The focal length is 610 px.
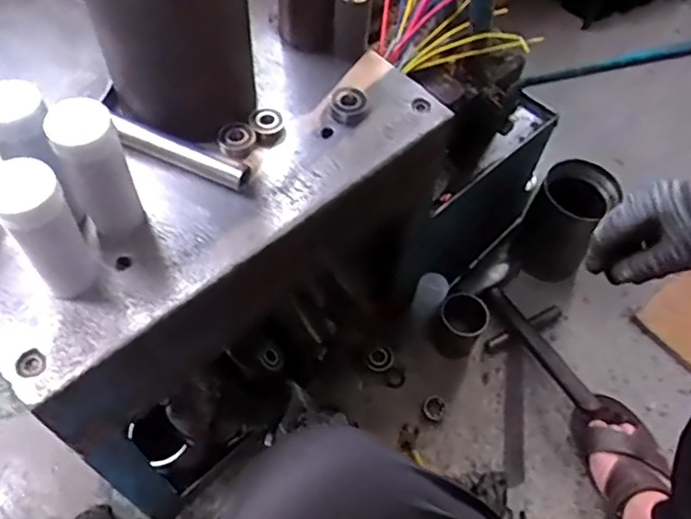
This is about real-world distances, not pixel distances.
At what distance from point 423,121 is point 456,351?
0.447 meters

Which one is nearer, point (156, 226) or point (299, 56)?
point (156, 226)

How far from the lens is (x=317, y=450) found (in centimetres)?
37.1

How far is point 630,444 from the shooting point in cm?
83.8

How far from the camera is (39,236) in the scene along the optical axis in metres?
0.414

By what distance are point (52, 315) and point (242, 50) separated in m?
0.277

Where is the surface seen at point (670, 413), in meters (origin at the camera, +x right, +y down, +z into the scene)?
(0.488, 0.230, 0.920)

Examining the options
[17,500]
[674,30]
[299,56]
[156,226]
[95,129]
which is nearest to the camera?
[95,129]

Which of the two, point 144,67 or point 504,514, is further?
point 504,514

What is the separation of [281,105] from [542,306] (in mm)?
593

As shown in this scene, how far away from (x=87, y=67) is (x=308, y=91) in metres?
0.215

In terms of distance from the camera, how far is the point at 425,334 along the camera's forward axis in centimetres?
93.5

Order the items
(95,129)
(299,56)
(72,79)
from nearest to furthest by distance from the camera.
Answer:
(95,129), (72,79), (299,56)

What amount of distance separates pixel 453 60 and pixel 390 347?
426 mm

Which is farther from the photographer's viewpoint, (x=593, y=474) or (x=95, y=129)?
(x=593, y=474)

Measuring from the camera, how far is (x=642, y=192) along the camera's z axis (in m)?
0.538

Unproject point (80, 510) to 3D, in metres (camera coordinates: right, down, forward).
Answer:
(-0.352, 0.332, 0.813)

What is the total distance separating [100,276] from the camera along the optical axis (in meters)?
0.494

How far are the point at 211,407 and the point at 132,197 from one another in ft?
1.184

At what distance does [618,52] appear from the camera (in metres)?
1.521

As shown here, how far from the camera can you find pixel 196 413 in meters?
0.755

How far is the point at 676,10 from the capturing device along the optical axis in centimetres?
151.4

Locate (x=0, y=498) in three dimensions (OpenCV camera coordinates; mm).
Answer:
(-458, 317, 814)
